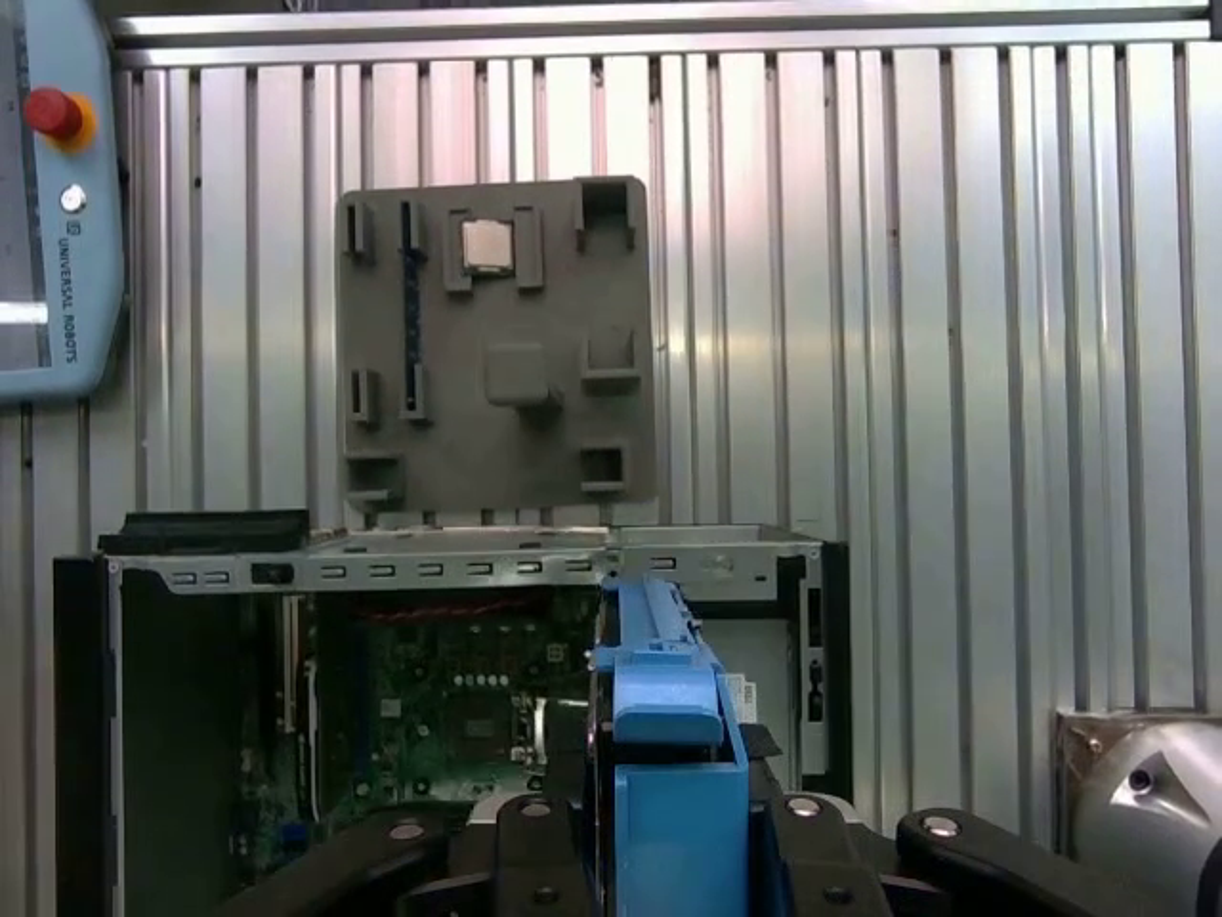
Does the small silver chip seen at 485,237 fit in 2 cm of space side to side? no
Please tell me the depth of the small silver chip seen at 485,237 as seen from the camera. about 50.0 cm
